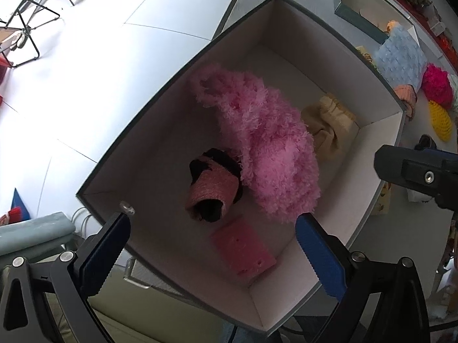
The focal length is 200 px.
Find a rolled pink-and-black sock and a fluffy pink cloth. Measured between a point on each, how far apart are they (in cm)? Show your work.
Rolled pink-and-black sock: pixel (214, 191), depth ≈ 17.0 cm
Fluffy pink cloth: pixel (269, 142), depth ≈ 17.1 cm
Offset across the image ≈ 6.4 cm
Depth offset = 17.1 − 17.0 = 0.1 cm
Straight-line distance = √(offset across the image² + depth offset²) = √(6.4² + 0.1²) = 6.4 cm
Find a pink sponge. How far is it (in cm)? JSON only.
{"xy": [243, 253], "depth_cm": 19.4}
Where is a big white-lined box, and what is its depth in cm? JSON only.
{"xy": [132, 142], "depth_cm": 15.4}
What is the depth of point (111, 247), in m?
0.078
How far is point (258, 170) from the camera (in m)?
0.175
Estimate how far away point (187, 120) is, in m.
0.229
